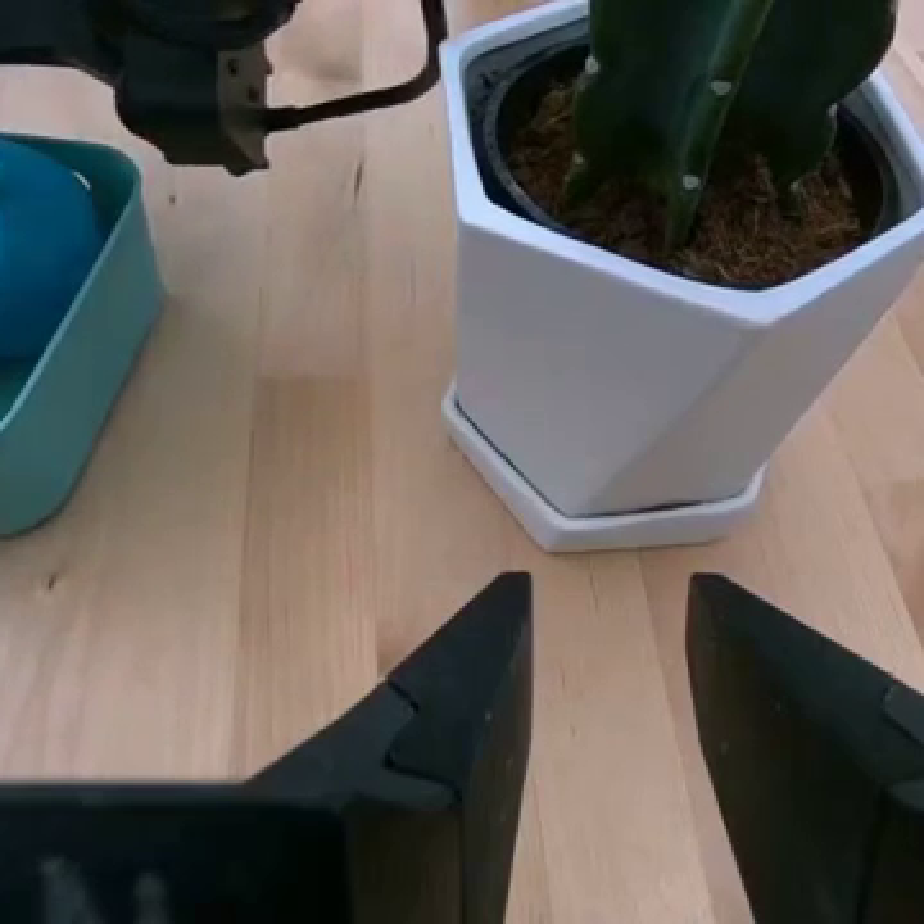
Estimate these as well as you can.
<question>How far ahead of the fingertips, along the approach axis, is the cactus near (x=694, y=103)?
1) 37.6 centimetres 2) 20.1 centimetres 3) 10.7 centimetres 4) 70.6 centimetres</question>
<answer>3)</answer>
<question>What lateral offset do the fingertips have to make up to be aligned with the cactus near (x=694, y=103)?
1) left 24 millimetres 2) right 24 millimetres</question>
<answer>2)</answer>
